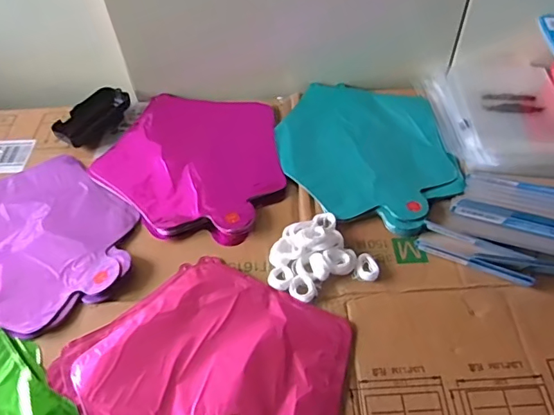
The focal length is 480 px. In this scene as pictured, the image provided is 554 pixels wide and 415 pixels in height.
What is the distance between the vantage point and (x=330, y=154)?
612 mm

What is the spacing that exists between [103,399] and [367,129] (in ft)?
1.462

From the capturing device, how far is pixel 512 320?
472 millimetres

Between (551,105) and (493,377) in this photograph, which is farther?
(551,105)

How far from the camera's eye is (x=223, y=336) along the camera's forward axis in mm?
461

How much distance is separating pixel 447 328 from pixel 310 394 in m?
0.151

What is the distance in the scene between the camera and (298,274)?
1.627 feet

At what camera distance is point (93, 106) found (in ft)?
2.228

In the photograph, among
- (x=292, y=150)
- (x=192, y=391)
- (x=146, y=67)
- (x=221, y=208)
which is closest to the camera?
(x=192, y=391)

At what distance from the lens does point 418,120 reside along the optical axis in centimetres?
64.6

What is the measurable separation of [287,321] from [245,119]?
307mm

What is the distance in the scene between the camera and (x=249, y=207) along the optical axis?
0.555 m

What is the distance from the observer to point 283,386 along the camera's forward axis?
0.427 meters

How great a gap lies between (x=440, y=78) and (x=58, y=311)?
587 mm

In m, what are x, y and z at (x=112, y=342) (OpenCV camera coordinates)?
(-0.158, 0.129, 0.462)

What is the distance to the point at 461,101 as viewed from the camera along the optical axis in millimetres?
657

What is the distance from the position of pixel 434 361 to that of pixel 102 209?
1.306 feet

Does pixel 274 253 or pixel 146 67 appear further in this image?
pixel 146 67

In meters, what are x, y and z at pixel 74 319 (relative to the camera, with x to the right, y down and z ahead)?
(-0.203, 0.113, 0.483)

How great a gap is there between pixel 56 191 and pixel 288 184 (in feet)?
0.938

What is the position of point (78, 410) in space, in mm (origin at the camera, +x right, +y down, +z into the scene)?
(-175, 179, 425)

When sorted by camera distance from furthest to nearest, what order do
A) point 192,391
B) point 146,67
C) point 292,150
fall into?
point 146,67, point 292,150, point 192,391

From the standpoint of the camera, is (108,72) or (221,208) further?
(108,72)
